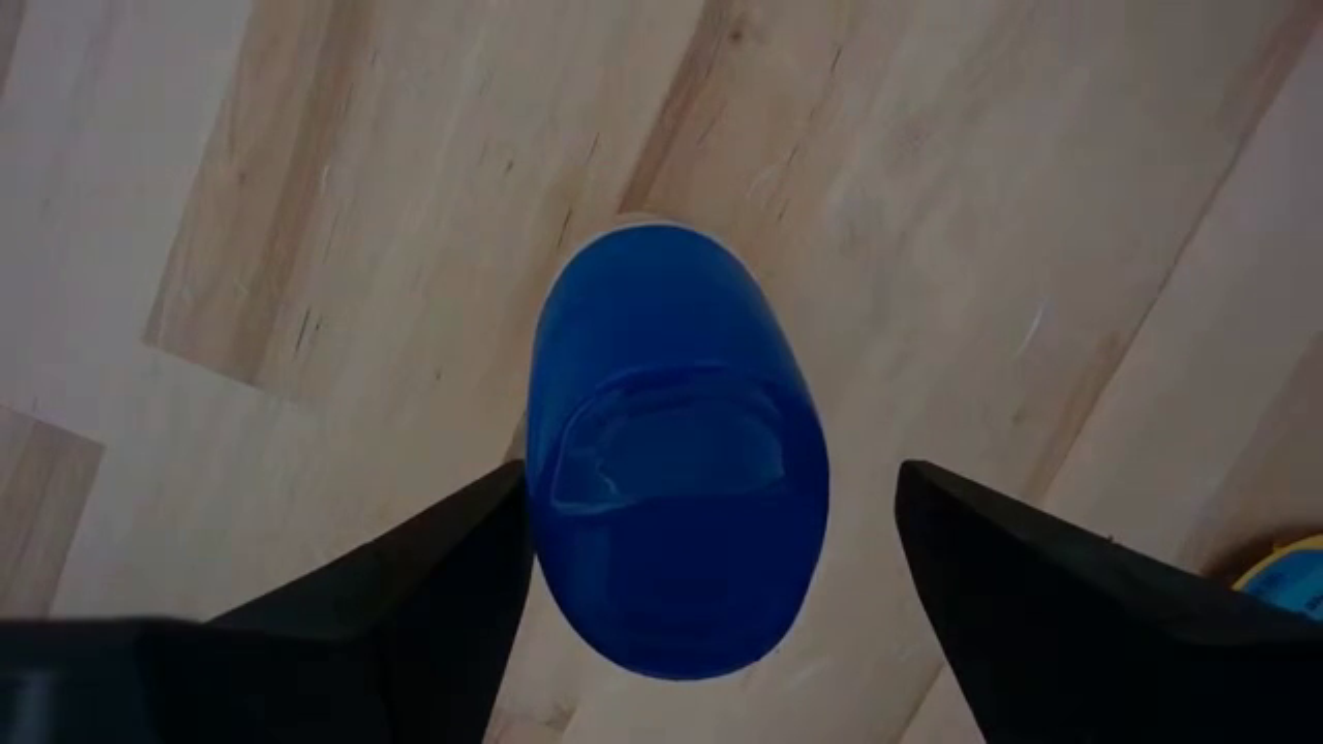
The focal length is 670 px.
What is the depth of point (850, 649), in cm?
19.1
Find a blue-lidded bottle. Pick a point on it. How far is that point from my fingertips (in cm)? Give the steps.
Where the fingertips would meet: pixel (728, 496), depth ≈ 11.0 cm
Blue-lidded bottle: pixel (677, 447), depth ≈ 8.4 cm
Ahead = object depth - fingertip depth = 8.4 - 11.0 = -2.6 cm
Right of the fingertips ≈ -0.9 cm
Down from the fingertips ≈ -1.0 cm
Straight-line distance = √(ahead² + right² + down²) = √((-2.6)² + (-0.9)² + (-1.0)²) = 2.9 cm
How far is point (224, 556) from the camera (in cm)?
17.5
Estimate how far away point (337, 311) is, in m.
0.165
